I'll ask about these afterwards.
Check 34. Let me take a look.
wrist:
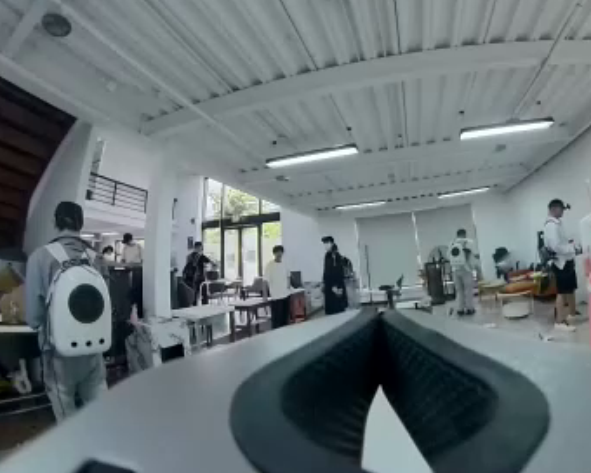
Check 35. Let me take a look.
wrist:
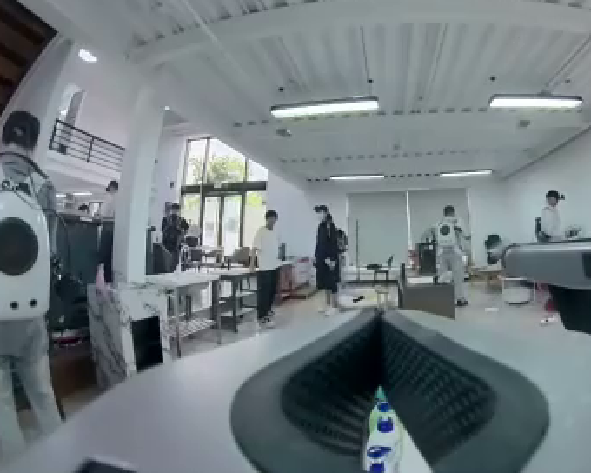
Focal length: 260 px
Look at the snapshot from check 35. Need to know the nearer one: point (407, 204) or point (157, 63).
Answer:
point (157, 63)
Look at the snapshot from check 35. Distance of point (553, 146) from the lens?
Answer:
approximately 2.94m
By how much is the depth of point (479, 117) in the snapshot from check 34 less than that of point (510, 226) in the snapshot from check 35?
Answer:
1.84m
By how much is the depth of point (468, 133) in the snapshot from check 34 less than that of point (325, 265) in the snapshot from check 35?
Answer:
2.06m
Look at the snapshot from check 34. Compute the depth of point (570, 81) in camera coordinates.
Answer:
approximately 1.43m
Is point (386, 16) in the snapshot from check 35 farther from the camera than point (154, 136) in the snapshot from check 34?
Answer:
no
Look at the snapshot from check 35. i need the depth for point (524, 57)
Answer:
approximately 1.50m
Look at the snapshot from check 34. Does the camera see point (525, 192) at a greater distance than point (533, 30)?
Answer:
yes
